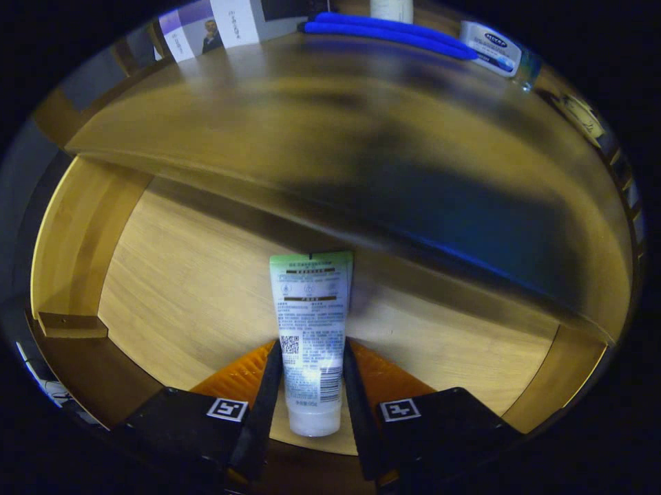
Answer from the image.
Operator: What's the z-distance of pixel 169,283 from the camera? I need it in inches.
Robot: 6.1
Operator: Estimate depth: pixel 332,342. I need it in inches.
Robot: 5.2
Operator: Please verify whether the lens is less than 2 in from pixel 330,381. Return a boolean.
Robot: false
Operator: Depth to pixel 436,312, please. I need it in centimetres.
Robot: 14.9
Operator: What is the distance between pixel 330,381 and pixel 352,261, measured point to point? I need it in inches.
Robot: 3.7
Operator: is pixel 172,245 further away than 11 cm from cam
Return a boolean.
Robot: true
